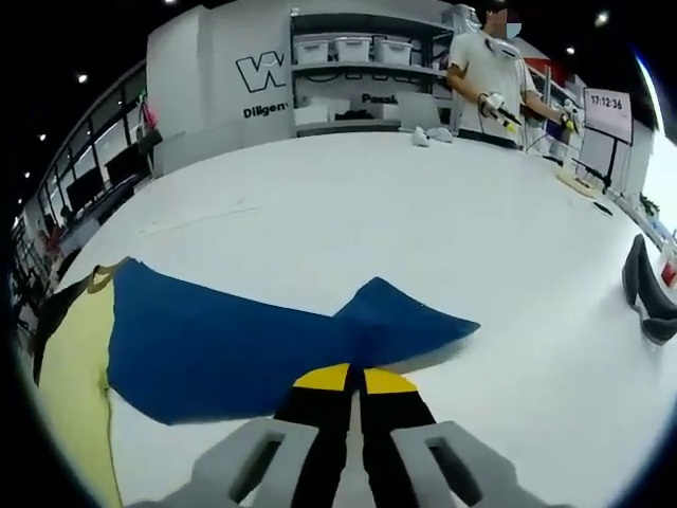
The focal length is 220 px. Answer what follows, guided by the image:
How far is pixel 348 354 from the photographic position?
12.5 cm

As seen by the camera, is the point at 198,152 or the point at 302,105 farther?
the point at 302,105

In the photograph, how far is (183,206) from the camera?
1.111ft

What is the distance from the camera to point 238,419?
9.8cm

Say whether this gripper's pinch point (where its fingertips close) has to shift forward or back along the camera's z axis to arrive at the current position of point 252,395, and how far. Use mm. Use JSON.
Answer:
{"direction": "back", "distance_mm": 21}

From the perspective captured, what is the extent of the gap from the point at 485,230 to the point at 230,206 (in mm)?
363

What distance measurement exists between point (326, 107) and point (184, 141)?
4.100 ft

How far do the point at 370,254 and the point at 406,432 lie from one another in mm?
164

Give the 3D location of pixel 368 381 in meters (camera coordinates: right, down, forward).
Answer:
(0.008, 0.052, 0.090)

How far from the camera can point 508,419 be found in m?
0.09

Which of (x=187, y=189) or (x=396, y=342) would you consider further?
(x=187, y=189)

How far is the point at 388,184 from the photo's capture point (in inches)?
13.09

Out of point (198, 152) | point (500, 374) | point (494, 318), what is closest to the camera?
point (500, 374)

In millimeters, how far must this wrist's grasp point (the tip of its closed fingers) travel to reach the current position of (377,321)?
23

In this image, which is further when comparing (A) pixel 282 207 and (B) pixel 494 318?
(A) pixel 282 207

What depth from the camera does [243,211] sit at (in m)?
0.29

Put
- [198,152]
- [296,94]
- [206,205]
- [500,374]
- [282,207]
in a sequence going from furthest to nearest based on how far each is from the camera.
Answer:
1. [296,94]
2. [198,152]
3. [206,205]
4. [282,207]
5. [500,374]

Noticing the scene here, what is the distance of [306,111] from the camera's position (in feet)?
4.91

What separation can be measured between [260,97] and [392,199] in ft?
8.02

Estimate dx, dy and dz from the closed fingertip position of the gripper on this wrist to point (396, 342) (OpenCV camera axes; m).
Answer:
(0.016, -0.009, 0.000)

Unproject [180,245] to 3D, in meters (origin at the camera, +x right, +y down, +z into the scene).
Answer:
(-0.232, -0.028, 0.239)

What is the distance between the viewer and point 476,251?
0.671 ft

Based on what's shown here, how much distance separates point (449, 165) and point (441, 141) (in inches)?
13.89

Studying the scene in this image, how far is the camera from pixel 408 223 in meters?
0.24

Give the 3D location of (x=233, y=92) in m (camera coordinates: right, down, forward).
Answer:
(-1.253, -1.841, 1.594)

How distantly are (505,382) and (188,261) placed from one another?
0.32 metres

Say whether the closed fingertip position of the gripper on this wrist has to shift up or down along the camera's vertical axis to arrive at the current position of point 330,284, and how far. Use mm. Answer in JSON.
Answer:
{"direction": "up", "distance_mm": 40}
